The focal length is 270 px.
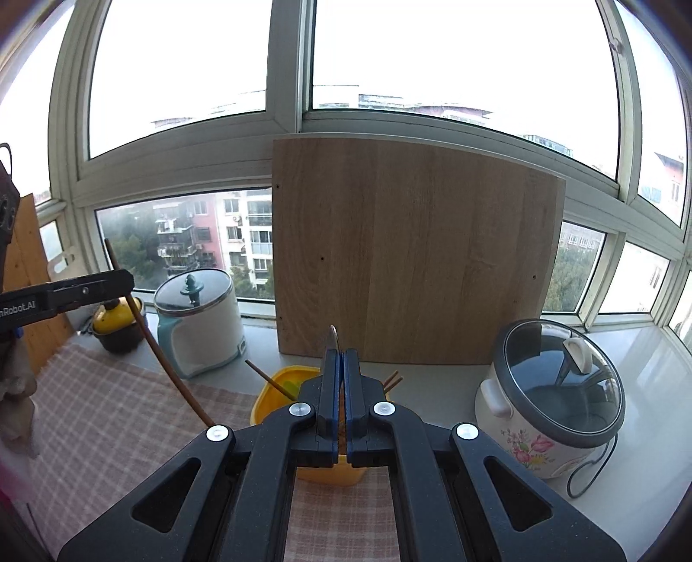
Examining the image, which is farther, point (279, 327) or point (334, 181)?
point (279, 327)

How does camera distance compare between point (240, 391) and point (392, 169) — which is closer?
point (392, 169)

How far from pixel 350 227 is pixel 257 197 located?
0.775 ft

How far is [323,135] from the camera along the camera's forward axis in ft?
1.257

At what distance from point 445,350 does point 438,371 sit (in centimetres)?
4.5

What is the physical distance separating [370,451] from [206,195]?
61.6 centimetres

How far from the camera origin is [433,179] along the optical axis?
38.8cm

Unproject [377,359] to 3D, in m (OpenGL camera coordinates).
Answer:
(0.073, -0.145, -0.520)

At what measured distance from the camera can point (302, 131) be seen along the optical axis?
43.2cm

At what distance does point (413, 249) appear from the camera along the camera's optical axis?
1.419 ft

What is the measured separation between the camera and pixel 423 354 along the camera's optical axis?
50.5cm

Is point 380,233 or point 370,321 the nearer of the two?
point 380,233

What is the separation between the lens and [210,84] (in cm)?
38.1

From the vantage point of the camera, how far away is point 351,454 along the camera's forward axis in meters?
0.067

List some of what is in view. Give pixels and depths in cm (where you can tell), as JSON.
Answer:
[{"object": "desk", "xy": [649, 411]}, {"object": "checked cloth", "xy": [108, 411]}, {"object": "yellow utensil bin", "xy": [270, 400], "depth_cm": 29.2}]

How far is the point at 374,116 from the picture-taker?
419 mm

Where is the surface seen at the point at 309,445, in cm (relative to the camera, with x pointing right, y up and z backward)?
(-0.9, -4.6, -6.8)

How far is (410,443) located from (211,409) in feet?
1.469
